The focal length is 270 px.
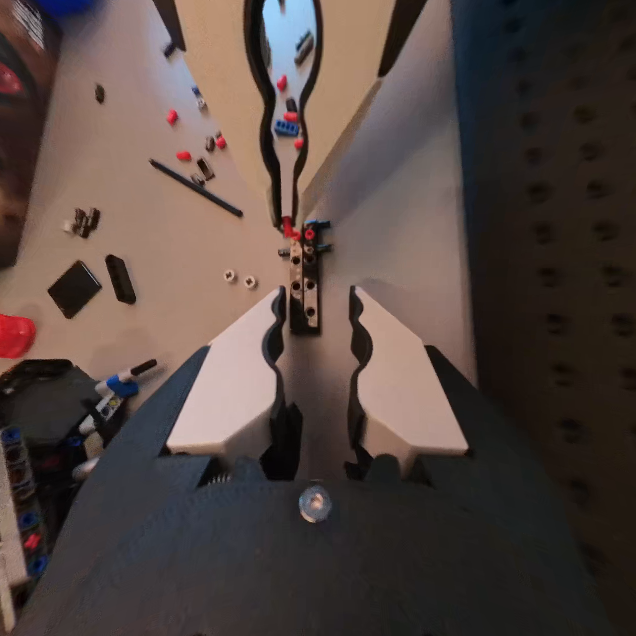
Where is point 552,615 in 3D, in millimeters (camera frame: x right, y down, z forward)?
(33, 42, 38)

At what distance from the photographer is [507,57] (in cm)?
15.0

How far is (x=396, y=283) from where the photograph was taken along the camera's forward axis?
0.503ft

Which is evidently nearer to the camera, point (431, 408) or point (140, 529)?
point (140, 529)

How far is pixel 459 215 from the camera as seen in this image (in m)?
0.155

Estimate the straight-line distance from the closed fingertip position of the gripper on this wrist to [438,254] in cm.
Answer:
7.2

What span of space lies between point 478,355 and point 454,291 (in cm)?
3.6

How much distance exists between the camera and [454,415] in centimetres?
6.9

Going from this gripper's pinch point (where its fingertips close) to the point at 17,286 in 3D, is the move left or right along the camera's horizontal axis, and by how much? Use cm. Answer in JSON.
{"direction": "left", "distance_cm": 23.2}

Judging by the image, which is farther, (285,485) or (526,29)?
(526,29)

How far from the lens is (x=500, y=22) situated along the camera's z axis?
15.5 cm

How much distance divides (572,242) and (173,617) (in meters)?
0.178

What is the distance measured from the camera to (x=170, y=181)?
0.202 meters

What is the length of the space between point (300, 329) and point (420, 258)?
80mm

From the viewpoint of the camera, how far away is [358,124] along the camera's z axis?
0.313 ft

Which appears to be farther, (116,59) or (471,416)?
(116,59)

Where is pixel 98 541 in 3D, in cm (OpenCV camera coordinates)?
(-3.9, 4.0, 4.8)

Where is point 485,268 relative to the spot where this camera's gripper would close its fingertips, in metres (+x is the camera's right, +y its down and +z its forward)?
(0.085, -0.010, -0.016)

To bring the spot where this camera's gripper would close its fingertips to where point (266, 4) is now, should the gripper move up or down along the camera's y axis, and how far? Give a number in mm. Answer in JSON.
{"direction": "up", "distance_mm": 249}

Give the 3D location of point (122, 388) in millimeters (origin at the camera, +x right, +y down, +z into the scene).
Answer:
(-117, 42, 160)

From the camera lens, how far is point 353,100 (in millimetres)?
87

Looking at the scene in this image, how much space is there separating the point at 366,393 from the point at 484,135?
161mm

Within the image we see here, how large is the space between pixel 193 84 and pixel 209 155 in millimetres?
76

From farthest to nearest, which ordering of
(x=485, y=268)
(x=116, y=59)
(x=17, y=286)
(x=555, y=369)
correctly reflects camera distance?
(x=116, y=59) → (x=17, y=286) → (x=485, y=268) → (x=555, y=369)

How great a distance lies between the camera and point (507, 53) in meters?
0.150

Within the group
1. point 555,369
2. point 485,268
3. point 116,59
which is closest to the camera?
point 555,369

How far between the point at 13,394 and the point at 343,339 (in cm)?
15.7
